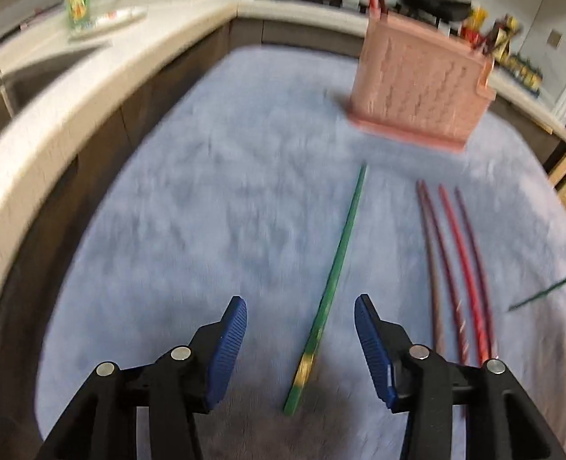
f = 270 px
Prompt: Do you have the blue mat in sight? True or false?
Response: True.

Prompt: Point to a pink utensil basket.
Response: 419,90

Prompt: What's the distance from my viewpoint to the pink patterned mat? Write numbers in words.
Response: Can't see any pink patterned mat.

